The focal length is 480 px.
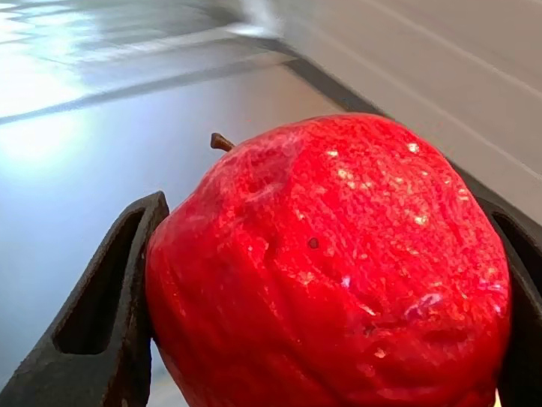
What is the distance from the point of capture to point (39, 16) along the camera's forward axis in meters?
0.588

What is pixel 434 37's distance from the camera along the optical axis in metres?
0.412

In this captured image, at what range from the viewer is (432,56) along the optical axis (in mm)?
418

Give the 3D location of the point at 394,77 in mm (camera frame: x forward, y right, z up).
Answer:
(463, 116, 119)

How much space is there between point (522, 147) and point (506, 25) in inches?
3.61

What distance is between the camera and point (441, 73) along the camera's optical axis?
16.49 inches

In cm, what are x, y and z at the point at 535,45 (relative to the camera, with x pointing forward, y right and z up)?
(34.2, 18.5, 11.1)

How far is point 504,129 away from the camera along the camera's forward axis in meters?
0.385

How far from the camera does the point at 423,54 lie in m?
0.427

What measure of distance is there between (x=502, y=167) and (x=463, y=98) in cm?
6.6

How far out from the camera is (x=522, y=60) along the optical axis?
1.162ft

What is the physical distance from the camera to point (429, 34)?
415mm

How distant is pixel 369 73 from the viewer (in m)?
0.491

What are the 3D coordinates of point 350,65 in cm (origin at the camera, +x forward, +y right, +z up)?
(51.0, 8.2, 14.3)

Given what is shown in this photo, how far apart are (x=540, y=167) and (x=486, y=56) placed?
0.095m
